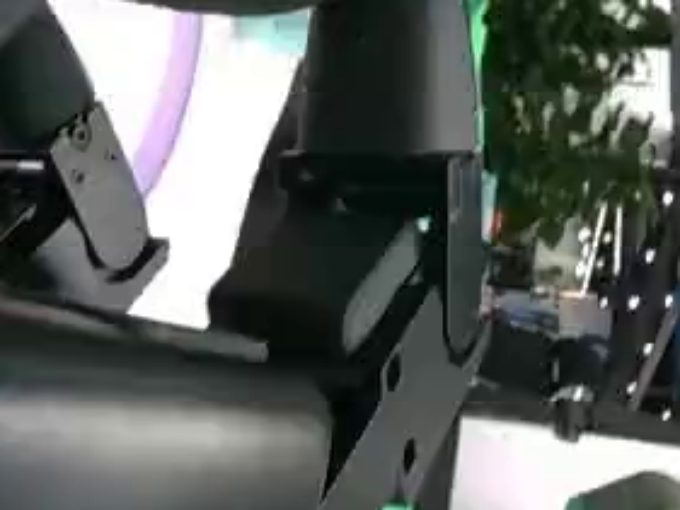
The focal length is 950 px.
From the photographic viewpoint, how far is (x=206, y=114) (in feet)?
1.902

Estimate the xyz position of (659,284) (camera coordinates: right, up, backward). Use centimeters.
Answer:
(176.7, -15.5, -525.9)

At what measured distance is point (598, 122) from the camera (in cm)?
440.0

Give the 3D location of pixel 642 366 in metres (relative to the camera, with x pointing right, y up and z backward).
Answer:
(1.719, -0.627, -5.439)

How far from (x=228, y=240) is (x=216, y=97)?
113 millimetres

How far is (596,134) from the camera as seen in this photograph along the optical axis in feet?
14.376

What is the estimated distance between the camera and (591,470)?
1.837m

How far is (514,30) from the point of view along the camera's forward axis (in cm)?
413.5

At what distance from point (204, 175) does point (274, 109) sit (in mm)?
157

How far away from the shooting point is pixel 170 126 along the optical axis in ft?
1.470

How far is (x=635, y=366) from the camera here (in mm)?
5450

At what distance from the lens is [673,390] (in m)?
5.462

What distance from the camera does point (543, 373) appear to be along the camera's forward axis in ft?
11.756

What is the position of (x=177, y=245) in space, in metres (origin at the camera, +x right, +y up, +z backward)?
(-0.095, 0.006, -0.562)
